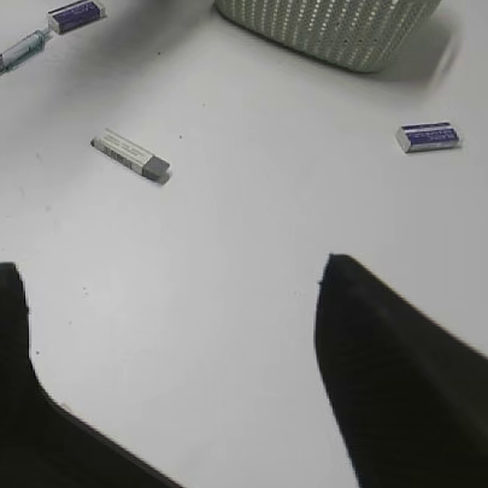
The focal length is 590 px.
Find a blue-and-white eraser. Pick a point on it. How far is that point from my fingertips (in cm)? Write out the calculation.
Where the fingertips would meet: pixel (176, 306), depth ≈ 12.1 cm
Blue-and-white eraser: pixel (440, 135), depth ≈ 46.6 cm
Forward = object depth - fingertip depth = 46.6 - 12.1 = 34.5 cm
Right of the fingertips ≈ 20.4 cm
Down from the fingertips ≈ -6.3 cm
Distance = √(forward² + right² + down²) = √(34.5² + 20.4² + (-6.3)²) = 40.6 cm
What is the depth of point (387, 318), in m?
0.09
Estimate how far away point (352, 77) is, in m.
0.52
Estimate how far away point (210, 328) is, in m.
0.36
